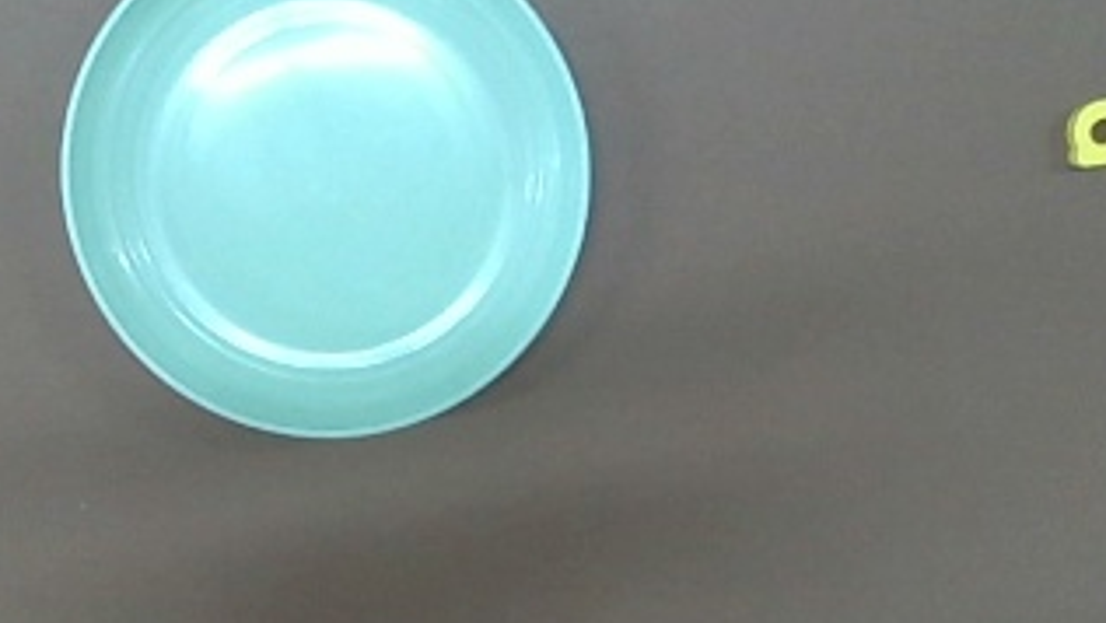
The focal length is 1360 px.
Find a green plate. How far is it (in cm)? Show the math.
Position in the image: (327, 127)
Endpoints: (64, 171), (586, 171)
Size in pixels = 586 − 64 = 522 px
Real size ≈ 19.6 cm
Depth = focal length × real size ÷ size in pixels = 1360 × 19.6 ÷ 522 = 51.1 cm
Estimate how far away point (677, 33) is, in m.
0.518
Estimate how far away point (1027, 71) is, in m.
0.518
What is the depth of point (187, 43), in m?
0.517
